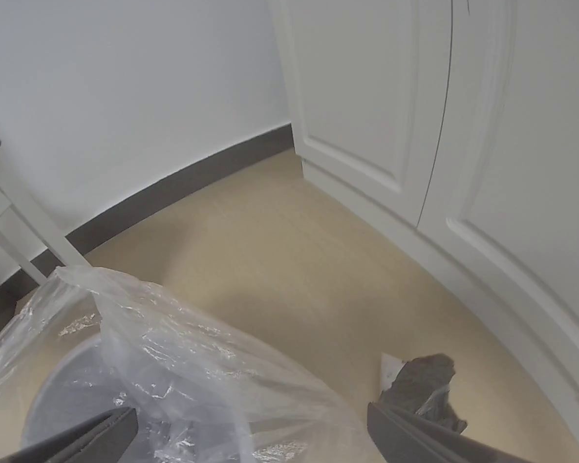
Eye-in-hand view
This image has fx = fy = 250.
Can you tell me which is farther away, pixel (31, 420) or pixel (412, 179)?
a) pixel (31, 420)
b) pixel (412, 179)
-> b
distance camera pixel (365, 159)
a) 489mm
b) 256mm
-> a
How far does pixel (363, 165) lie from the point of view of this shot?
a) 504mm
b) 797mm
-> a
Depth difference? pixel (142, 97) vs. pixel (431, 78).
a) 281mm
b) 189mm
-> a
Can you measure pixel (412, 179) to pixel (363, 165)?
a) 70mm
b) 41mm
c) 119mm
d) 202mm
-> c
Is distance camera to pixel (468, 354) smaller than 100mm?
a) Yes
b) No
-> b
